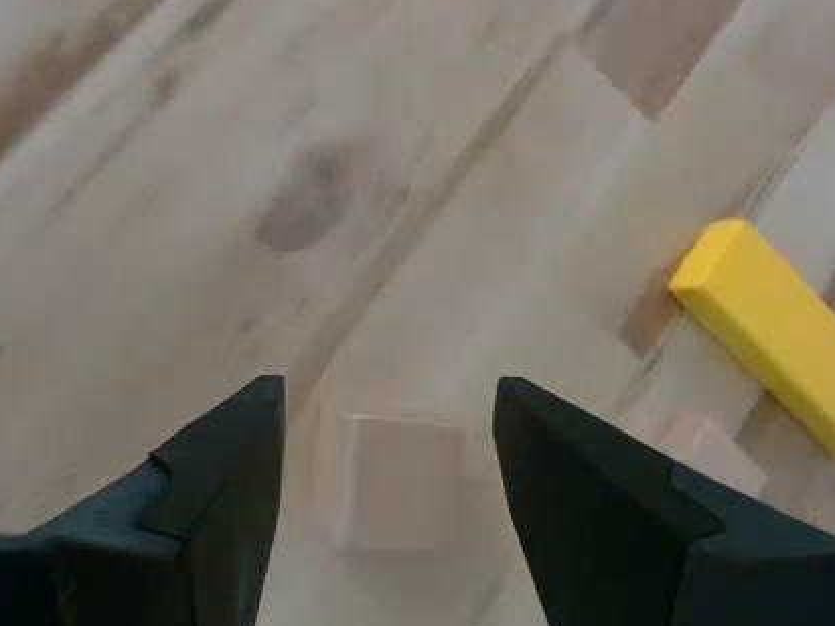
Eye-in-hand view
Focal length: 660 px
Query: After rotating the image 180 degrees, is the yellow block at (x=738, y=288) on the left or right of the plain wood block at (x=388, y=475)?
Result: left
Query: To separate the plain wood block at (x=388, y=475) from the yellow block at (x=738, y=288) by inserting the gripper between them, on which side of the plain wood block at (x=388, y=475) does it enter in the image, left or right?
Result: right
